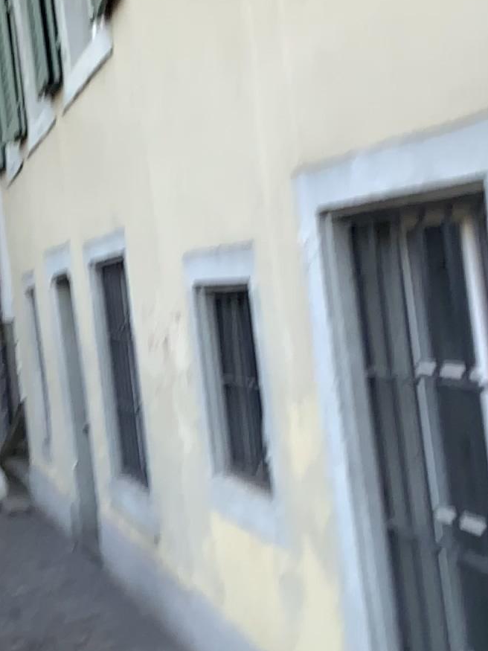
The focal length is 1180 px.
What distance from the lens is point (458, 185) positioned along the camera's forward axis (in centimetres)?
277

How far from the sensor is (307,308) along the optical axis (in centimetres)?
349

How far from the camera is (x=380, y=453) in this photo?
11.0 feet

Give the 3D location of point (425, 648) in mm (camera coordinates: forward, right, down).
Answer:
(3202, 477, 851)

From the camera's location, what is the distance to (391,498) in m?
3.34

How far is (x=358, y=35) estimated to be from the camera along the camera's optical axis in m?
2.85

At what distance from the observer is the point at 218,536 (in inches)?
193

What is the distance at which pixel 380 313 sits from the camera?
334cm

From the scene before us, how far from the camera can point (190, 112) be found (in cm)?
450

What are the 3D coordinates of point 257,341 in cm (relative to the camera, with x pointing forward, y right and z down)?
(400, 5, 5)

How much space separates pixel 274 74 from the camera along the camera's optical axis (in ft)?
11.4
